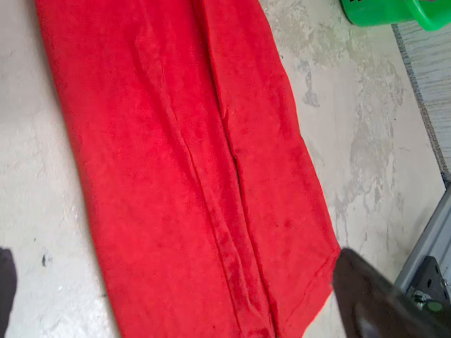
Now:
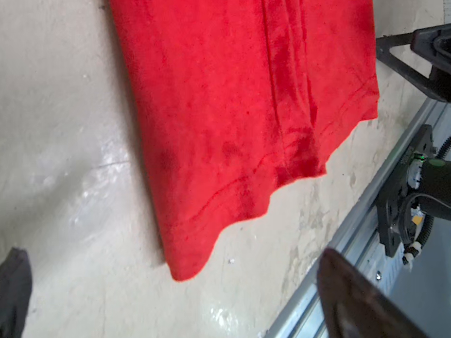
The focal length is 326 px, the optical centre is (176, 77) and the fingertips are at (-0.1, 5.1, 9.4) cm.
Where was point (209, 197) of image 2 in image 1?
out of view
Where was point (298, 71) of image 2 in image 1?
[252, 281]
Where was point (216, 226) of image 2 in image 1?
out of view
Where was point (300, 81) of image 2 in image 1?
[253, 291]
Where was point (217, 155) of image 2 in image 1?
out of view
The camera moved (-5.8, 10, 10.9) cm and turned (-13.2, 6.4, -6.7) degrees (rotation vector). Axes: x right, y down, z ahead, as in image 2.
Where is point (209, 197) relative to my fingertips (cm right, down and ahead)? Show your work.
In image 1: out of view, so can't triangulate
Depth by eye ≈ 15.0 cm
Right of the camera ≈ 1.5 cm
Down from the camera ≈ 5.2 cm
Offset = (right, down, depth) - fingertips = (1.5, 5.2, 15.0) - (-0.1, 5.1, 9.4) = (1.6, 0.1, 5.6) cm
Between the fingers? no
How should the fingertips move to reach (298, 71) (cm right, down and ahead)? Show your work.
In image 1: (252, 281)
Lens distortion: small, but non-square pixels can throw off triangulation
Depth by eye ≈ 19.8 cm
Right of the camera = (x - centre x) · depth / focal length = (298 - 176) · 19.8 / 326 = 7.4 cm
Down from the camera = (y - centre y) · depth / focal length = (71 - 77) · 19.8 / 326 = -0.4 cm
Offset = (right, down, depth) - fingertips = (7.4, -0.4, 19.8) - (-0.1, 5.1, 9.4) = (7.5, -5.5, 10.4) cm
Between the fingers? no
